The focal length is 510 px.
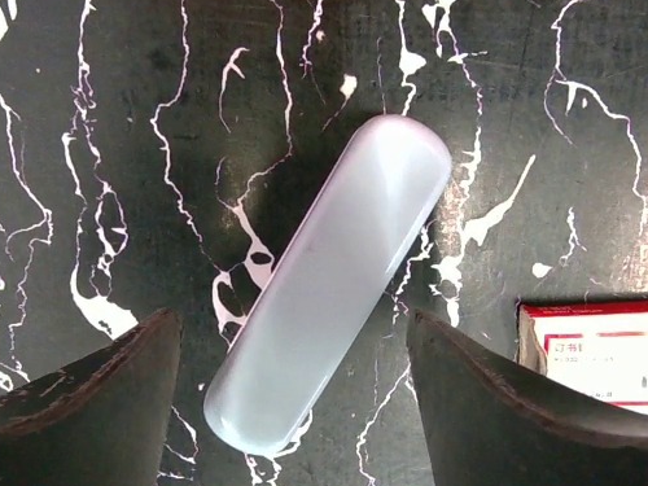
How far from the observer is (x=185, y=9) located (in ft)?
0.545

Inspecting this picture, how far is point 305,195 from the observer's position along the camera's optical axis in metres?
0.176

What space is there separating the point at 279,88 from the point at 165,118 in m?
0.041

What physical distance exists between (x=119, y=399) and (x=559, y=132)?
0.152 metres

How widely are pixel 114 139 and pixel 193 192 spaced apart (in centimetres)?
3.3

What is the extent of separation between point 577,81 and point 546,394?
11.8 centimetres

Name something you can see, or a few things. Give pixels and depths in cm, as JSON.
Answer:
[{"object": "table", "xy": [39, 100], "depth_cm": 17.4}, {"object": "staples", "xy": [627, 357], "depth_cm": 17.1}]

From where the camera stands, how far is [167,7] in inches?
6.54

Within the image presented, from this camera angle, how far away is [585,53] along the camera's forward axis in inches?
6.43

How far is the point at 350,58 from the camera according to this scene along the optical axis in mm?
167

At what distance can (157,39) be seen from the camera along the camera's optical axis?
0.168m

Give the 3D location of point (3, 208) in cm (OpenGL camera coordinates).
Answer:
(-11.9, 1.3, -18.2)

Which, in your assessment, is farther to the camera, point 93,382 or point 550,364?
point 550,364

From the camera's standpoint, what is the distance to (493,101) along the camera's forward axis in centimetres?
16.7

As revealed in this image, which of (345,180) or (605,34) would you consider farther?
(605,34)

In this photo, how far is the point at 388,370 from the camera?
0.616ft

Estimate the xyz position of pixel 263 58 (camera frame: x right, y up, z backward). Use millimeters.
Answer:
(-20, 60, -168)

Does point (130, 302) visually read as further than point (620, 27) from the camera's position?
Yes
